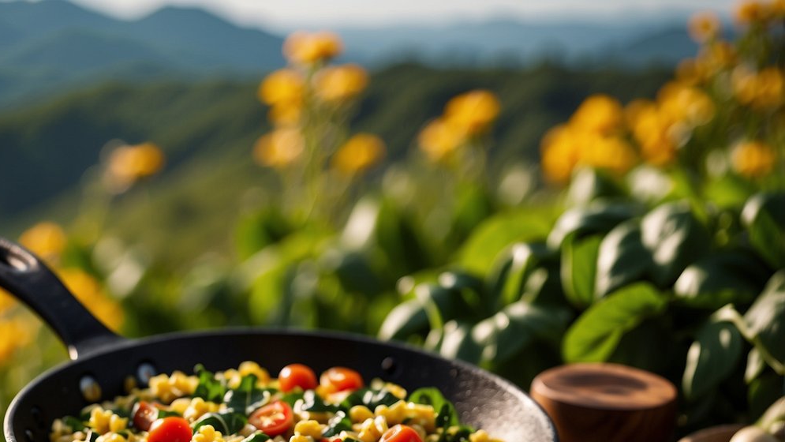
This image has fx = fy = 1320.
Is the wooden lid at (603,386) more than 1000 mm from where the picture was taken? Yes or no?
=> no
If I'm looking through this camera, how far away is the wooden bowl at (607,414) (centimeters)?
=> 74.0 cm
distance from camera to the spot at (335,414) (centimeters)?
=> 68.0 cm
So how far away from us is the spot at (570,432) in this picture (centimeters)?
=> 75.5 cm
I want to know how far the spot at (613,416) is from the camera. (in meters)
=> 0.740 m
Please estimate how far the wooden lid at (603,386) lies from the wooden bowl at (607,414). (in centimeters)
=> 4.3 cm
